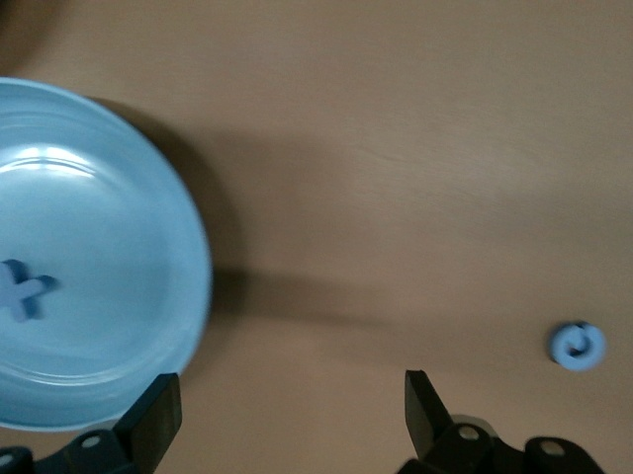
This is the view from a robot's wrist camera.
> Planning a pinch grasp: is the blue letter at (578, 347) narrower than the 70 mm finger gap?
yes
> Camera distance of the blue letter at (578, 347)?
0.245 m
